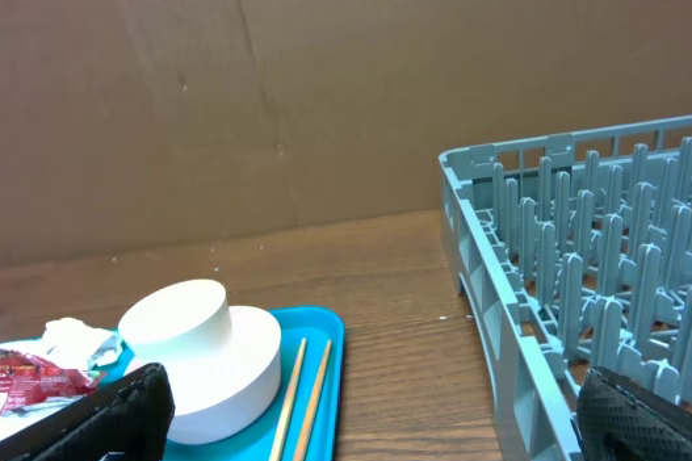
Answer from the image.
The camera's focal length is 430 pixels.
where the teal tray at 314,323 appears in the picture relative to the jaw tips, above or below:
above
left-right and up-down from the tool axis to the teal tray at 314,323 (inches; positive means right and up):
[-2.3, -7.1]
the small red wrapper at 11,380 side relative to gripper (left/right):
left
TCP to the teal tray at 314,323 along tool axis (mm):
265
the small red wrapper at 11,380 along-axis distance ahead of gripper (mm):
199
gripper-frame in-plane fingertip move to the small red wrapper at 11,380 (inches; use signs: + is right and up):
[-12.1, -7.5]
